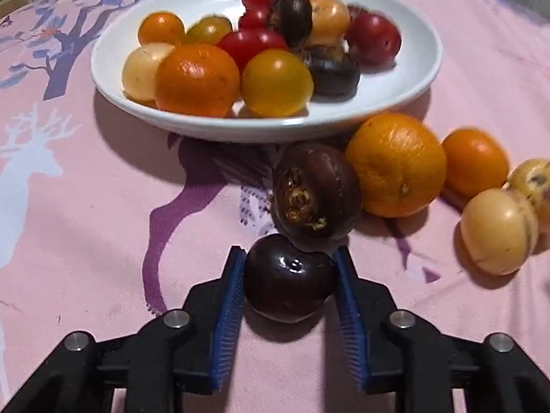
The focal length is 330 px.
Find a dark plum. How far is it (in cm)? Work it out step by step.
Location: (290, 279)
Edges: (245, 264), (327, 299)
Size in pixels = √((327 - 245)² + (299 - 264)²) = 89 px
Real size ≈ 3.1 cm
Distance = focal length · real size / size in pixels = 330 · 3.1 / 89 = 11.5 cm
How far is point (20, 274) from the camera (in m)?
0.12
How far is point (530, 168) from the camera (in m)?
0.14
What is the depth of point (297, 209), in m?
0.13
